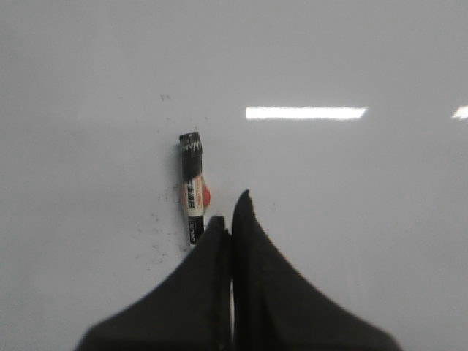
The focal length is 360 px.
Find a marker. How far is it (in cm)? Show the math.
Location: (195, 194)
Endpoints: (182, 188), (206, 187)
Size in the image = √((206 − 182)² + (188 − 187)²) = 24 px
Real size ≈ 2.4 cm
Distance from the camera = focal length × real size ÷ size in the image = 360 × 2.4 ÷ 24 = 36.0 cm
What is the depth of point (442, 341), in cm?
39.2
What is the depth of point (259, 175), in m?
0.367
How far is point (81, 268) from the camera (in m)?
0.370
